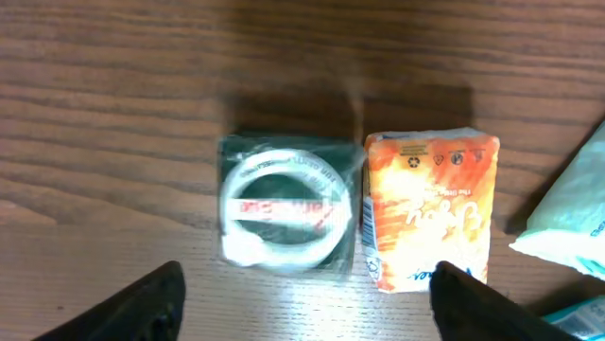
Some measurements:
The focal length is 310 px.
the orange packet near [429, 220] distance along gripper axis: 3.7 centimetres
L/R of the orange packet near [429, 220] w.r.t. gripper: right
